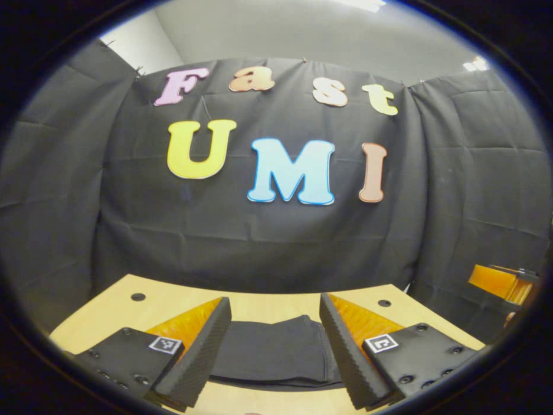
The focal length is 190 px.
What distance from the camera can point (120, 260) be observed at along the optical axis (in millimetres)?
856

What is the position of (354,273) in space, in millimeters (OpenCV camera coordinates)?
(401, 375, 847)

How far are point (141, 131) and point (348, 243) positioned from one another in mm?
1314

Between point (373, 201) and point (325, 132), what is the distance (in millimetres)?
434

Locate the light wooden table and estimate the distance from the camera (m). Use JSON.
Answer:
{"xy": [257, 305], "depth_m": 0.596}

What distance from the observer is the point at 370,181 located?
81.2 centimetres

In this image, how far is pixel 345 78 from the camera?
33.40 inches

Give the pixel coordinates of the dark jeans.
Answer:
(275, 352)

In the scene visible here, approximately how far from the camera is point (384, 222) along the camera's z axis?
83.0cm

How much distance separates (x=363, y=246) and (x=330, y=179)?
1.320 feet

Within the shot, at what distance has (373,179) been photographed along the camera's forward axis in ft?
2.664

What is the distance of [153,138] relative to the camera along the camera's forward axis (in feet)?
2.627

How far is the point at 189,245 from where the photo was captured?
0.814 m

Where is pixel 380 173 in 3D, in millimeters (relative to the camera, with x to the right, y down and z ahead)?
(509, -190, 813)

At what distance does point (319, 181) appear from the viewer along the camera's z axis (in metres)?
0.802

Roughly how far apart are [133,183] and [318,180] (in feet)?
3.186

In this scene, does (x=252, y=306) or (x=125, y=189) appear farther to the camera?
(x=125, y=189)
